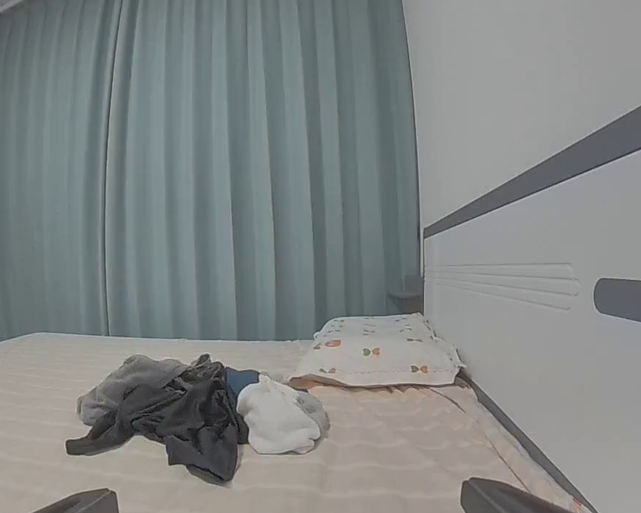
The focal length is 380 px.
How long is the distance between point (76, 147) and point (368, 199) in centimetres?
173.7

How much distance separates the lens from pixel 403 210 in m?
1.87

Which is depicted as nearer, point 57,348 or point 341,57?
point 57,348

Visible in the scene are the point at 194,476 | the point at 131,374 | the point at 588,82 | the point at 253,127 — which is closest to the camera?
the point at 588,82

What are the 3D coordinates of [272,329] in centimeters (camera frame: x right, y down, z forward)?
(-24.1, 36.0, 184.4)

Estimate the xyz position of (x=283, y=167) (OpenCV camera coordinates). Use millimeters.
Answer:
(-180, -449, 1875)

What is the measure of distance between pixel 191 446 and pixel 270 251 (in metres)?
1.37

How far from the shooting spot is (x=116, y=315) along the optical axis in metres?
1.91

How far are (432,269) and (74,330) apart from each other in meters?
1.99

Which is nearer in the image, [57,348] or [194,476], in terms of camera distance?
[194,476]

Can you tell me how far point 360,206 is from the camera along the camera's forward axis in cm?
189.3

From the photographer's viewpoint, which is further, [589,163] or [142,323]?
[142,323]

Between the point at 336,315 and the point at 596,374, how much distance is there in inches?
61.01

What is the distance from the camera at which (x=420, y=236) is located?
6.032 feet

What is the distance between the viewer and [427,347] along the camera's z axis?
3.095 feet

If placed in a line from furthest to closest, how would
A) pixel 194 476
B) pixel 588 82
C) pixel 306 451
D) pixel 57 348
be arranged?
pixel 57 348, pixel 306 451, pixel 194 476, pixel 588 82

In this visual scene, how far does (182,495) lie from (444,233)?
3.411 ft

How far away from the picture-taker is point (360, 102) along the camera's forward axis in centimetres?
188.0

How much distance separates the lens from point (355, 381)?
0.89m

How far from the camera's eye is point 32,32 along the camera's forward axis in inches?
81.18

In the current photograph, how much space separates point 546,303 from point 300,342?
3.642 ft

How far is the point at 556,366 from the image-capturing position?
46.9cm

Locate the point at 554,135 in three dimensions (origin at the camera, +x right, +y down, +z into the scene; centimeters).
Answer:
(34.0, -18.0, 49.9)
